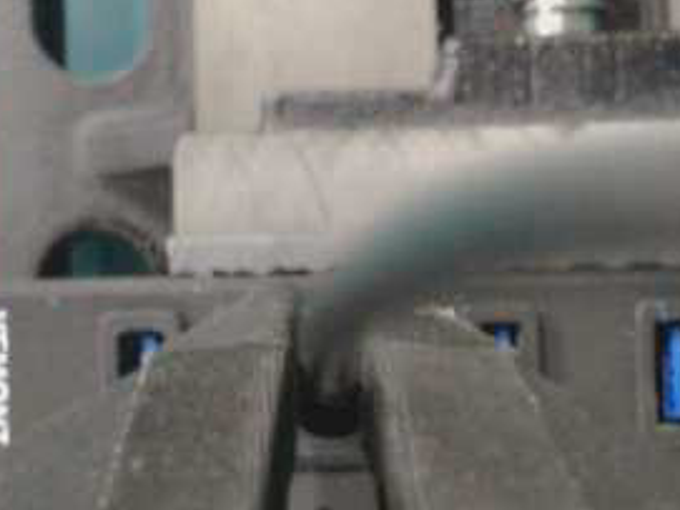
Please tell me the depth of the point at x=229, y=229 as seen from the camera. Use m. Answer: 0.191 meters.
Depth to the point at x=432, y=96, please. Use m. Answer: 0.199 meters.
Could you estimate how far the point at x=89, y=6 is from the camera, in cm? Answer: 24.5 centimeters.
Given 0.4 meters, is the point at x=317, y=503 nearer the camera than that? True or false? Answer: True.
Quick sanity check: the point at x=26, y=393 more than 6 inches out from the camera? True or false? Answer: True.
